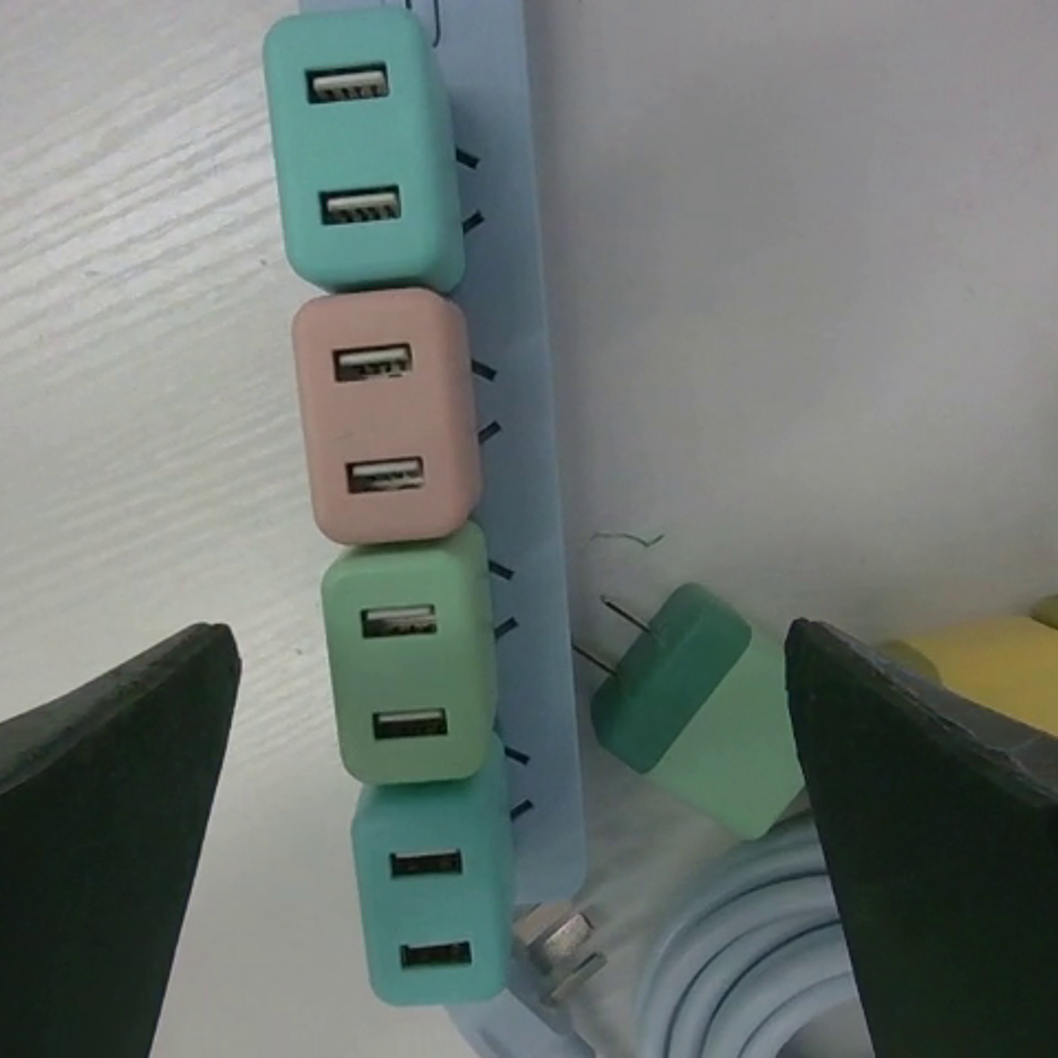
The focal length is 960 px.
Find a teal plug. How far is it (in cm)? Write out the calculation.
Position in the image: (353, 78)
Opposite edges: (276, 164), (452, 144)
Span in pixels = sqrt((452 - 276)^2 + (164 - 144)^2) = 177 px
Physical span: about 2.7 cm
Distance = focal length * physical span / span in pixels = 960 * 2.7 / 177 = 14.6 cm
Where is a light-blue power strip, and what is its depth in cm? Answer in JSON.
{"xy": [510, 347], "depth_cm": 19.4}
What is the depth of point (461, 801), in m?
0.162
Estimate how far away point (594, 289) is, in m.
0.219
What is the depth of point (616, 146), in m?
0.214
